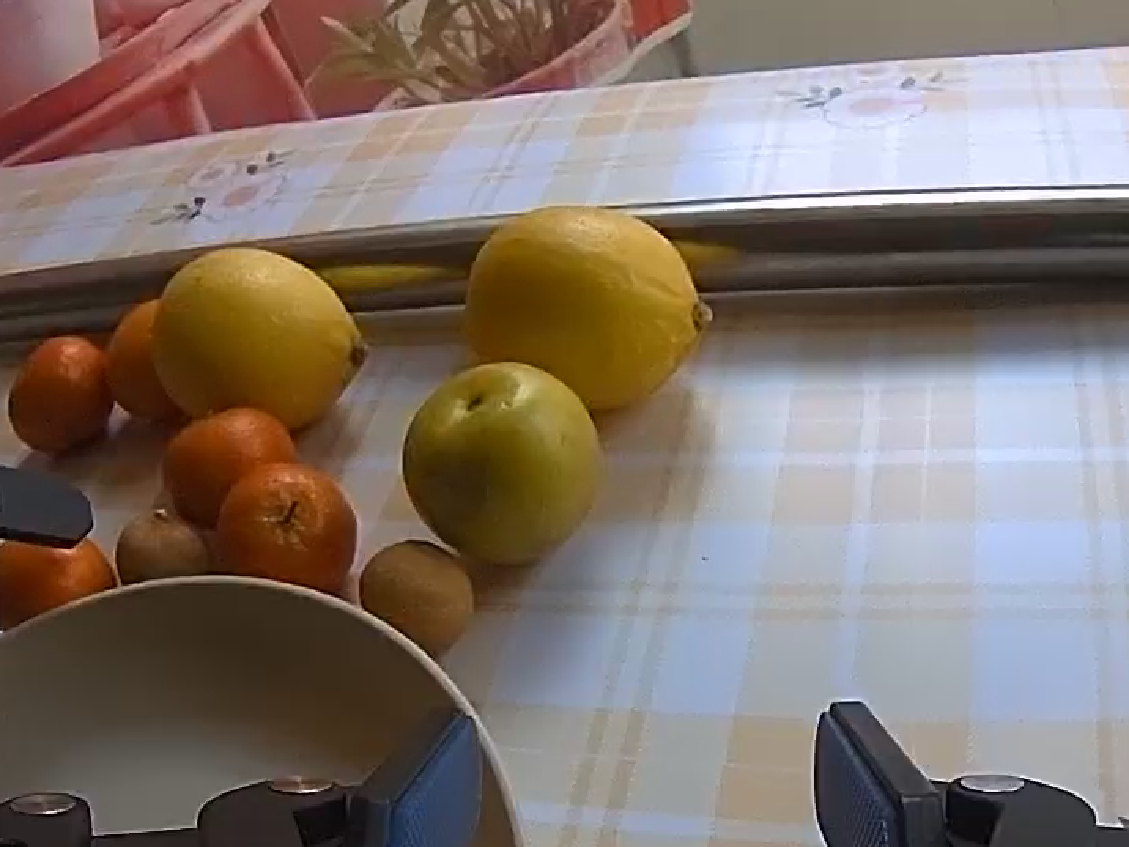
1. Set the gripper width for the green apple: how wide is it? No need to be exact.
5 centimeters
2. Distance of the green-yellow round fruit near (584,296) from the lens? No need to be exact.
29 centimeters
3. Camera distance of the cream plate? No need to be exact.
26 centimeters
4. I'd like to know the distance between the cream plate near (147,701) and the green-yellow round fruit near (584,296). No need to be exact.
15 centimeters
